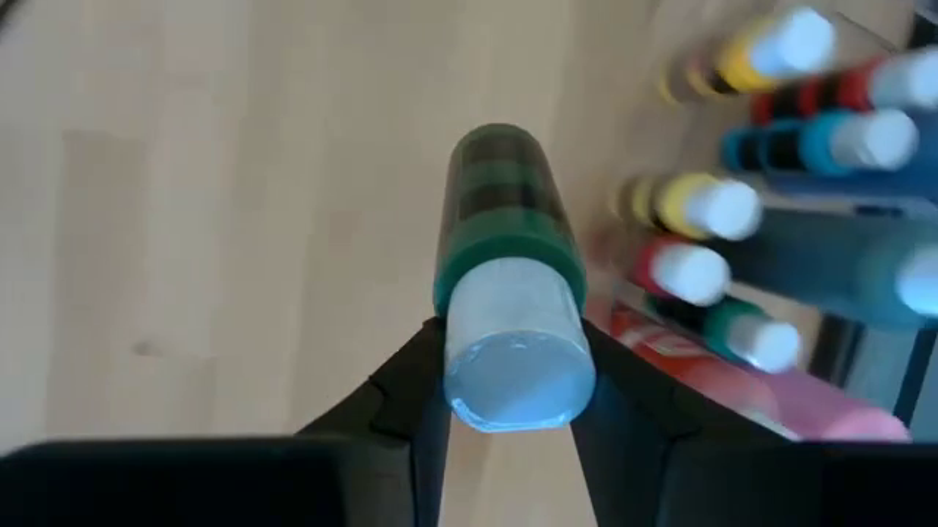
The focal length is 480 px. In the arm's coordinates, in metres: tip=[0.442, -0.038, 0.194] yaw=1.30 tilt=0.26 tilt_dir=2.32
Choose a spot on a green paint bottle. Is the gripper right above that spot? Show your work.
Green paint bottle: pixel (499, 191)
Where the gripper would land: (512, 341)
Offset right in the image ≈ -0.002 m
Offset up in the image ≈ 0.034 m
Image right, in the arm's axes = (cos(yaw), sin(yaw)) = (cos(1.30), sin(1.30)) = (0.267, 0.964)
Image up, in the arm's axes = (-sin(yaw), cos(yaw)) = (-0.964, 0.267)
Move = offset right × image right + offset up × image up = -0.002 × (0.267, 0.964) + 0.034 × (-0.964, 0.267) = (-0.033, 0.007) m
New position = tip + move = (0.442, -0.038) + (-0.033, 0.007) = (0.409, -0.031) m
Distance to move = √((-0.033)² + 0.007²) = 0.034 m
Lined up (within 0.02 m)? 0.034 ≥ 0.02, so no
